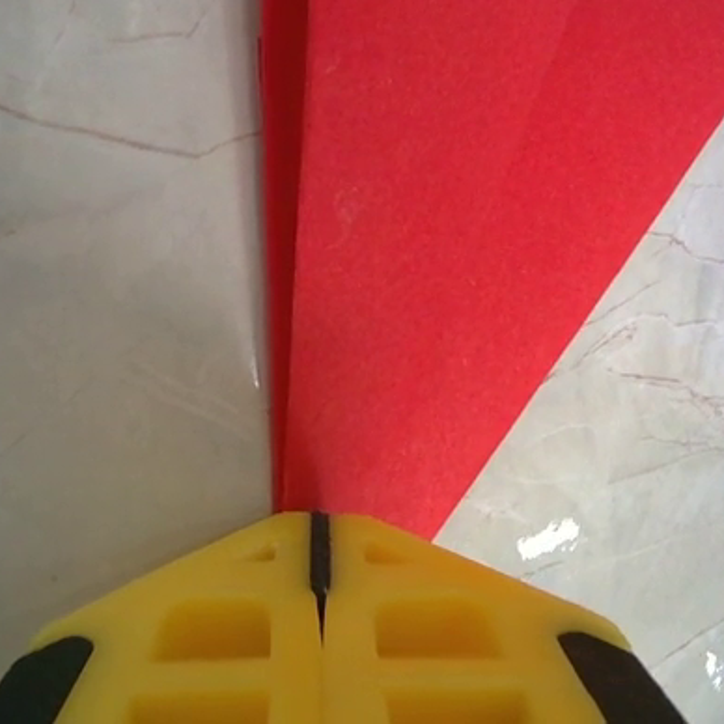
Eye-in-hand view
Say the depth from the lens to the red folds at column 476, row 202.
9.5 centimeters.
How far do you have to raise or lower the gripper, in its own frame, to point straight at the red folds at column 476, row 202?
Up: 4.0 centimeters.
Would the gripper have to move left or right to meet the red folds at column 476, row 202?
Right.
